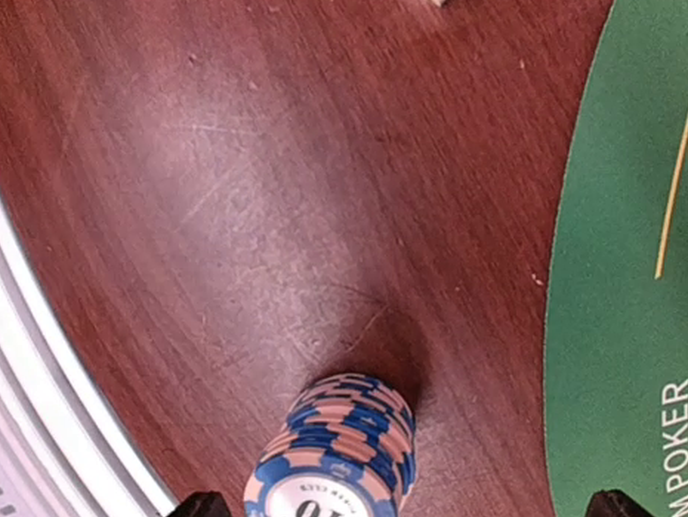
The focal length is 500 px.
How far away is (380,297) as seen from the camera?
0.152m

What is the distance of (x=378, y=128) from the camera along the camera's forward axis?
0.144m

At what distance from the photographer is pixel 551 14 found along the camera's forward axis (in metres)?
0.129

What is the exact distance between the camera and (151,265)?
163mm

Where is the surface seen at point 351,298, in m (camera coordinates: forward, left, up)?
(0.153, -0.002, -0.012)

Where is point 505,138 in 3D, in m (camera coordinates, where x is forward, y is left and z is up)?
(0.138, -0.046, 0.035)

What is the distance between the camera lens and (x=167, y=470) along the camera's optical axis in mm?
177

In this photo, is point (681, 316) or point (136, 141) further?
point (136, 141)

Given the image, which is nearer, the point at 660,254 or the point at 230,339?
the point at 660,254

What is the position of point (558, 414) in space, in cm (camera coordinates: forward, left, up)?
(14.6, -6.8, -5.0)

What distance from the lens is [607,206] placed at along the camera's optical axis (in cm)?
13.4

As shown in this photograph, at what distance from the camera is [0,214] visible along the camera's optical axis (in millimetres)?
172

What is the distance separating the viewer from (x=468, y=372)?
0.496ft

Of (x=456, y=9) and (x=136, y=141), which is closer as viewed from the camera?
(x=456, y=9)

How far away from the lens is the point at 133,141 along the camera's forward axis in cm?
15.7

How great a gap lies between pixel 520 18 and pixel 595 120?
3.8 centimetres

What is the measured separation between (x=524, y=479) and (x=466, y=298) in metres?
0.069

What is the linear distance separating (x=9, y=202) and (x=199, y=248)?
9.0 cm

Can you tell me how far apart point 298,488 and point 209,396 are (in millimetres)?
64

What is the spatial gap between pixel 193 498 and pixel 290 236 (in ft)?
0.277
